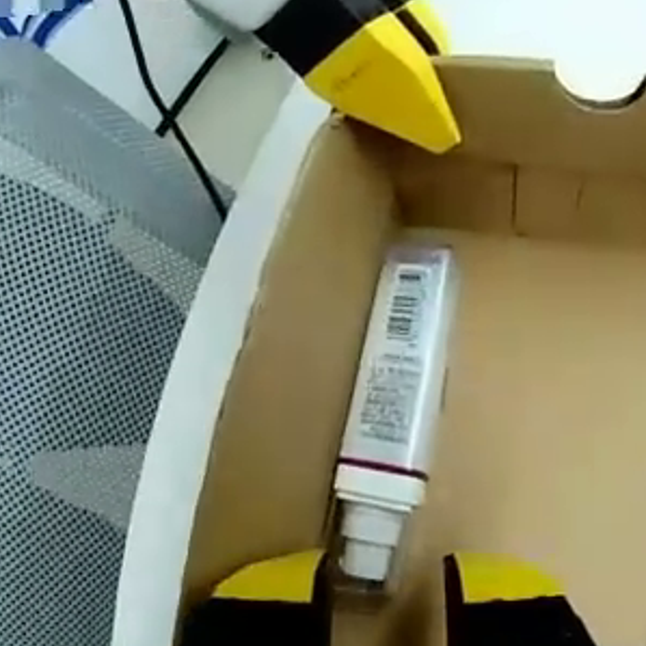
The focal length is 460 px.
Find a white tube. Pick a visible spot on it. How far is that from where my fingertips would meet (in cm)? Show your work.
Where the fingertips would meet: at (422, 541), depth ≈ 12.8 cm
White tube: at (394, 407), depth ≈ 13.8 cm
Forward = object depth - fingertip depth = 13.8 - 12.8 = 1.0 cm
Right of the fingertips ≈ -0.8 cm
Down from the fingertips ≈ -4.0 cm
Total distance = √(forward² + right² + down²) = √(1.0² + (-0.8)² + (-4.0)²) = 4.2 cm
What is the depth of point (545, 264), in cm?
17.6
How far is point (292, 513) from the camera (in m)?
0.117
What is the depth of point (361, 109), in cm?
11.0
